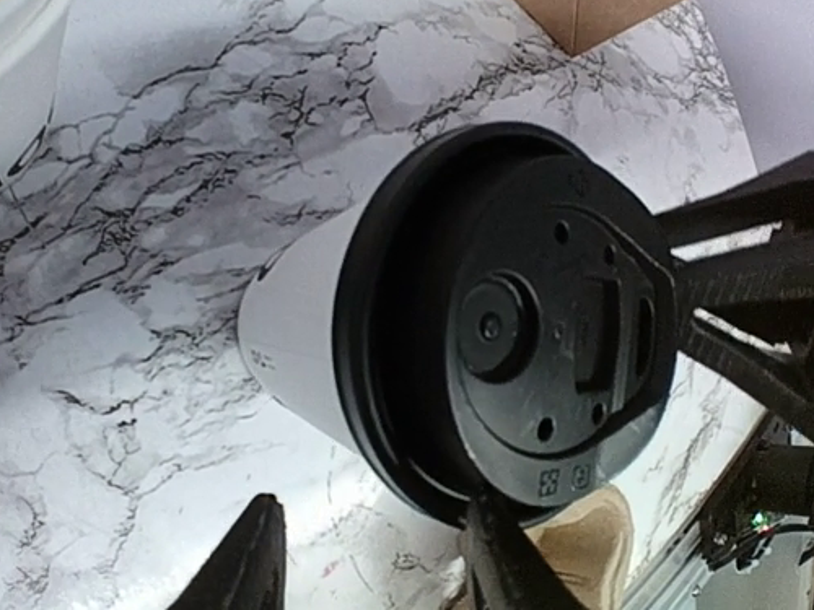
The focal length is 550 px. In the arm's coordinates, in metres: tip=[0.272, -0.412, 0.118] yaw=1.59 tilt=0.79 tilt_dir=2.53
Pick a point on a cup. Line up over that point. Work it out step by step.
Cup: at (469, 329)
Spot straight below the gripper: (225, 427)
Offset right in the image: about 0.011 m
Offset up in the image: about 0.036 m
Image right, in the arm's axes = (cos(yaw), sin(yaw)) = (cos(1.59), sin(1.59)) = (-0.019, 1.000)
Image up, in the arm's axes = (-sin(yaw), cos(yaw)) = (-1.000, -0.019)
Move = offset right * image right + offset up * image up = 0.011 * (-0.019, 1.000) + 0.036 * (-1.000, -0.019) = (-0.036, 0.010) m
Goal = tip + move = (0.272, -0.412) + (-0.036, 0.010) = (0.236, -0.402) m
Distance to move = sqrt((-0.036)^2 + 0.010^2) = 0.037 m
Lined up before moving (within 0.02 m)? 0.037 >= 0.02, so no
